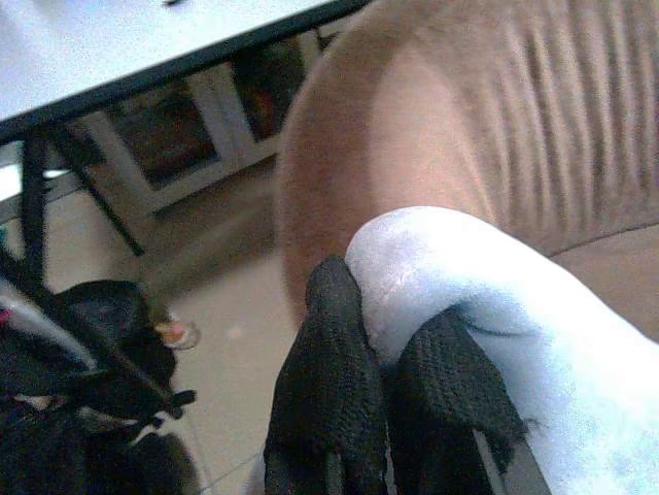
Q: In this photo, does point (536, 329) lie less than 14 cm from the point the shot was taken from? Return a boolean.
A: true
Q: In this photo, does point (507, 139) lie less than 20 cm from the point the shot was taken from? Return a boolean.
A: false
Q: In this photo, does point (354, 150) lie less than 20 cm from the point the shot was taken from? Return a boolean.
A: false
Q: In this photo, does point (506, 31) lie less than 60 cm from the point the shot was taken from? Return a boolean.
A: true
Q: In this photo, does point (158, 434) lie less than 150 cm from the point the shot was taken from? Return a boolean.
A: true
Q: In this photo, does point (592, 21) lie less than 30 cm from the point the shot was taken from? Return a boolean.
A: false
